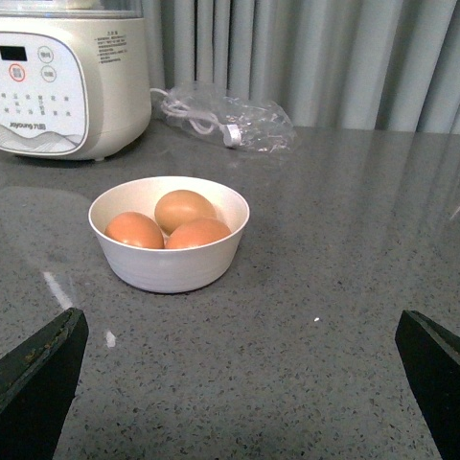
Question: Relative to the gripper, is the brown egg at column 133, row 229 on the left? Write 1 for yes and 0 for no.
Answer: 1

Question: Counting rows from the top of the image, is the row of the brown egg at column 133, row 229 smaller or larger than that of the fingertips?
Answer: smaller

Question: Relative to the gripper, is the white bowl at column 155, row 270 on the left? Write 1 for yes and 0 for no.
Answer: 1

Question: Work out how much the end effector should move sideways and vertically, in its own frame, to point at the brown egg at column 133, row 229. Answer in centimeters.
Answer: 5.8 left and 6.2 down

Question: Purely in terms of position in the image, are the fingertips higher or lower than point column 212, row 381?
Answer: higher

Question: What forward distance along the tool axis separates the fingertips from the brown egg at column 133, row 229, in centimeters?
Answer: 15.9

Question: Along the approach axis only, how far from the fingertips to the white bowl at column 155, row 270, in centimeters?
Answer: 12.9

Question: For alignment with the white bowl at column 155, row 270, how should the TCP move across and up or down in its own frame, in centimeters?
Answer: 4.0 left and 7.6 down

